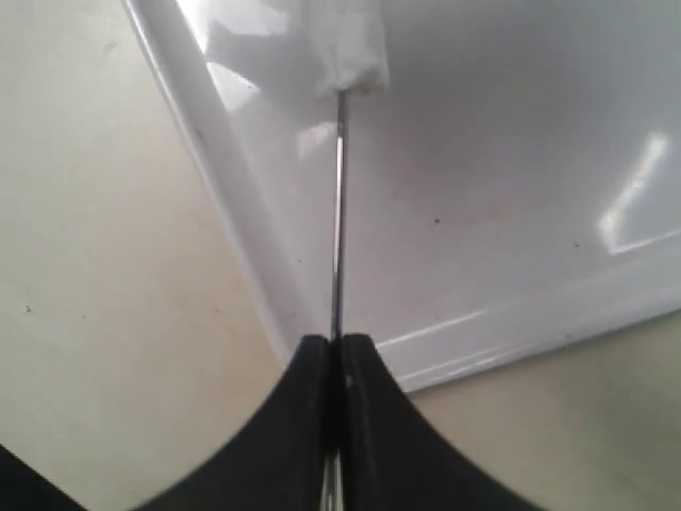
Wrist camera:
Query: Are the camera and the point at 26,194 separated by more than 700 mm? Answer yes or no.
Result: no
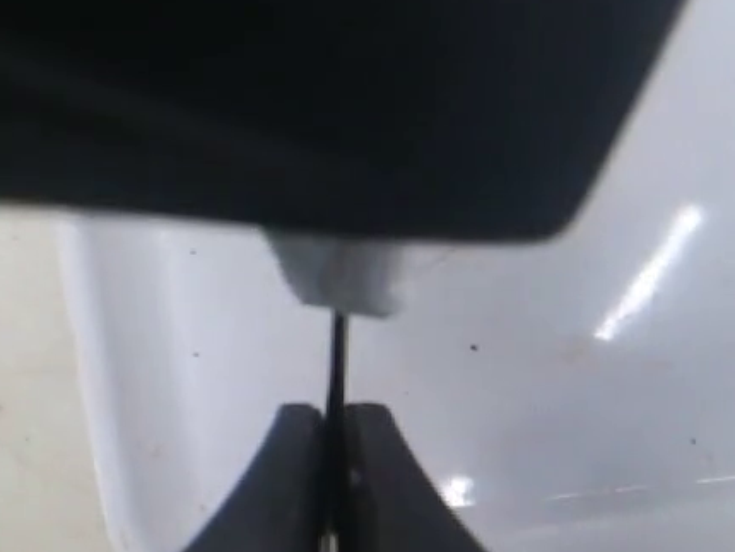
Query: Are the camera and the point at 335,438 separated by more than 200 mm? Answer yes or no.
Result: no
